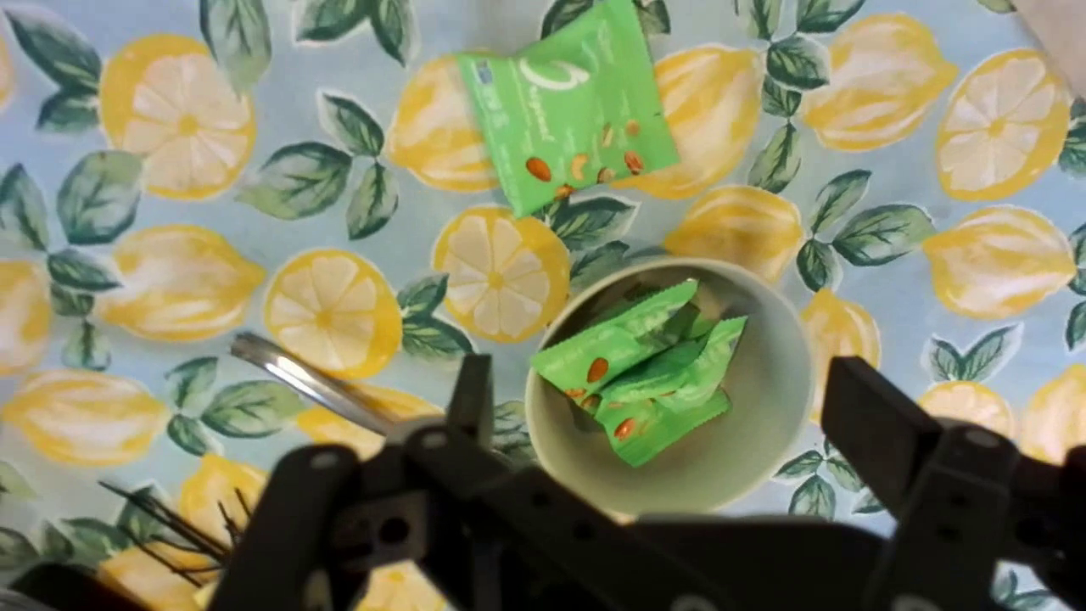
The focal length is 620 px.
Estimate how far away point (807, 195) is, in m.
0.340
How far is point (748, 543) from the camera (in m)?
0.092
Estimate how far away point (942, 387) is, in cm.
38.9
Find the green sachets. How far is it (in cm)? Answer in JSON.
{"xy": [653, 373], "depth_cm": 31.0}
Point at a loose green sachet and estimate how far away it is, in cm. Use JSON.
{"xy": [573, 111], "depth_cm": 29.8}
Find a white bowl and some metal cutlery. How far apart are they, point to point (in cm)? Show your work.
White bowl: pixel (750, 441), depth ≈ 33.0 cm
Metal cutlery: pixel (310, 383), depth ≈ 35.5 cm
Offset across the image ≈ 24.4 cm
Depth offset = 35.5 - 33.0 = 2.5 cm
Straight-line distance = √(offset across the image² + depth offset²) = √(24.4² + 2.5²) = 24.5 cm
